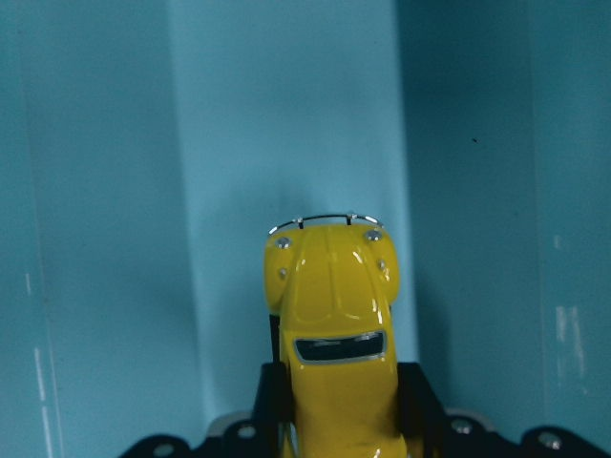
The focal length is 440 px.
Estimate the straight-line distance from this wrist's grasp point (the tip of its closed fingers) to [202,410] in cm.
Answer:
7.4

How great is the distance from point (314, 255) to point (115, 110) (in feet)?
0.358

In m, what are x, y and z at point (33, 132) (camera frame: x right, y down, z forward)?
(-0.117, -0.040, 0.186)

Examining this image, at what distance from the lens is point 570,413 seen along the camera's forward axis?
202 mm

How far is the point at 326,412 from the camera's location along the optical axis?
136 millimetres

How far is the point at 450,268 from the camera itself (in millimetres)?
200

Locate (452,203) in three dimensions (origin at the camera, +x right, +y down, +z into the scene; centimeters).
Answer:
(6.3, -1.0, 19.8)

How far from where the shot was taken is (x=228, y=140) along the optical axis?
0.631 ft

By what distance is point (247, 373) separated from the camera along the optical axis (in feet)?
0.648

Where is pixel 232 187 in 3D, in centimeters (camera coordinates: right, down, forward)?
(-3.4, -1.7, 19.3)

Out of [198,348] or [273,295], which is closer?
[273,295]

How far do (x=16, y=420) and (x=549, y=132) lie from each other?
268mm

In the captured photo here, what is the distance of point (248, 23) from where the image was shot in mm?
190

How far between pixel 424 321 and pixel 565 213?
0.260 feet

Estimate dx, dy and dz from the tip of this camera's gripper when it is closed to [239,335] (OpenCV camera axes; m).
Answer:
(-0.043, -0.011, 0.037)

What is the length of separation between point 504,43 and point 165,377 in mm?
212

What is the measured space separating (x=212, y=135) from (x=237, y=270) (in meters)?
0.060

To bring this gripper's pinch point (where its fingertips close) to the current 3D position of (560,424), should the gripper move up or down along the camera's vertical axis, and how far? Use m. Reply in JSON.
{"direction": "down", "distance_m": 0.033}

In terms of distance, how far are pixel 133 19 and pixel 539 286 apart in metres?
0.215

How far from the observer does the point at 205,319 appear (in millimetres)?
196

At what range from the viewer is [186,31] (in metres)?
0.188

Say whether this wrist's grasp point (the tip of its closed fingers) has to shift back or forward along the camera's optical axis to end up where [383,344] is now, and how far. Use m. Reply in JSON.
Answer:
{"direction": "back", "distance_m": 0.018}

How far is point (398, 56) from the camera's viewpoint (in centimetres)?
19.4

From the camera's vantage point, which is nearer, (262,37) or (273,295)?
(273,295)

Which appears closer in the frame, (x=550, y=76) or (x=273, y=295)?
(x=273, y=295)
